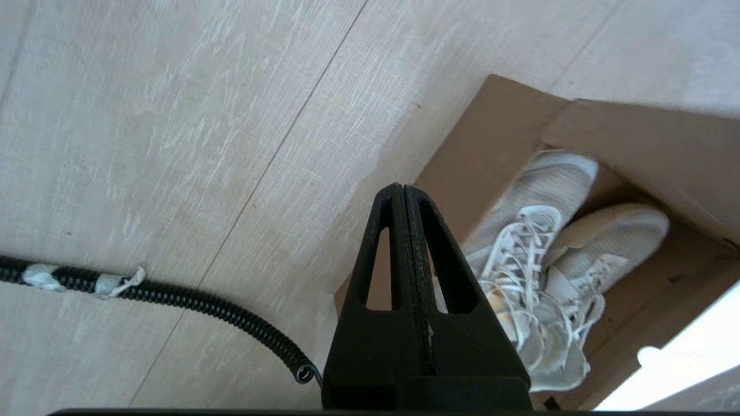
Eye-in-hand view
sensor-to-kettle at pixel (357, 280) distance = Not in frame
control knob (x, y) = Not in frame
viewer distance to the spot at (254, 155) = 0.346 meters
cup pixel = Not in frame
shoes visible = Y
